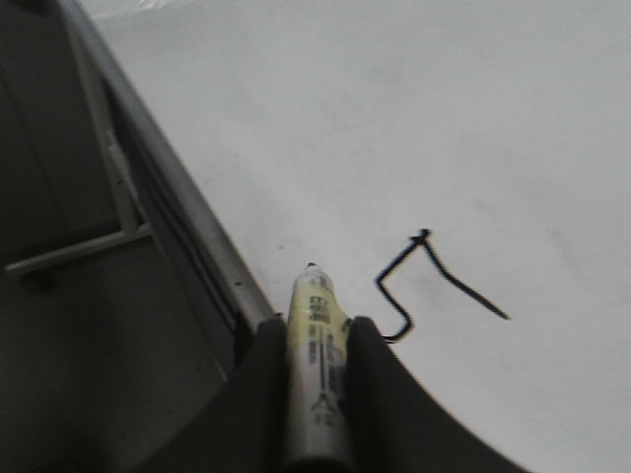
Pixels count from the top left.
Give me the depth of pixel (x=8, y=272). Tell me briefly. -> Roughly 1.25 m.
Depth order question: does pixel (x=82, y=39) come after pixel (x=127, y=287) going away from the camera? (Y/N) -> N
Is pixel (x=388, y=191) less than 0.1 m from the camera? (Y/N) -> N
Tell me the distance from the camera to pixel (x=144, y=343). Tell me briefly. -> About 1.21 m from the camera.
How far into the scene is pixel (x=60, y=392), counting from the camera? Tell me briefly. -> Approximately 1.16 m.
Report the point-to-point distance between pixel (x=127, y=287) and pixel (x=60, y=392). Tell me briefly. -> About 0.29 m apart.
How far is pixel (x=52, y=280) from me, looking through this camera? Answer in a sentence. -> Pixel (x=52, y=280) sits about 1.32 m away.
